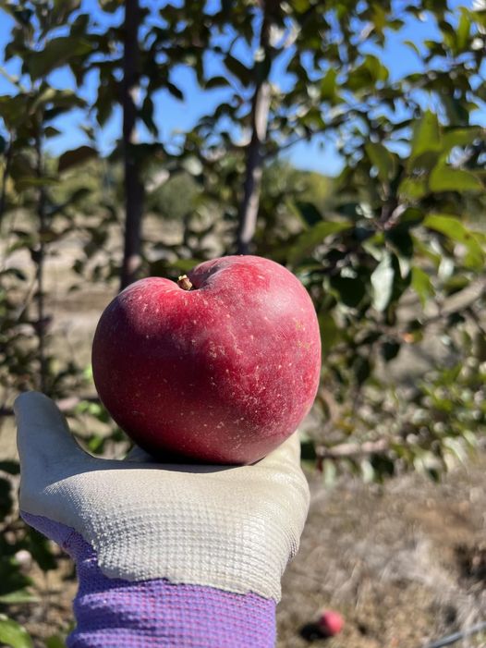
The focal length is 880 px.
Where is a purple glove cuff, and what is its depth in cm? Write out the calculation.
Position in the image: (155, 608)
Edges: (22, 516), (273, 641)
Size in the image = √((273 − 22)² + (641 − 516)²) = 280 px
Actual size ≈ 9.7 cm
Distance from the camera = focal length × actual size ÷ size in the image = 880 × 9.7 ÷ 280 = 30.5 cm
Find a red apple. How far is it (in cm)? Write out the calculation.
Position in the image: (211, 360)
Edges: (96, 385), (318, 336)
Size in the image = √((318 − 96)² + (385 − 336)²) = 227 px
Actual size ≈ 9.5 cm
Distance from the camera = focal length × actual size ÷ size in the image = 880 × 9.5 ÷ 227 = 36.8 cm
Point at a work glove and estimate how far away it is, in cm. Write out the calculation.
Position in the image: (162, 536)
Edges: (20, 481), (278, 583)
Size in the image = √((278 − 20)² + (583 − 481)²) = 277 px
Actual size ≈ 10.1 cm
Distance from the camera = focal length × actual size ÷ size in the image = 880 × 10.1 ÷ 277 = 32.1 cm
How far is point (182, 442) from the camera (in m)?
0.369
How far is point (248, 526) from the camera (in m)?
0.322
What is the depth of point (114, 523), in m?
0.319
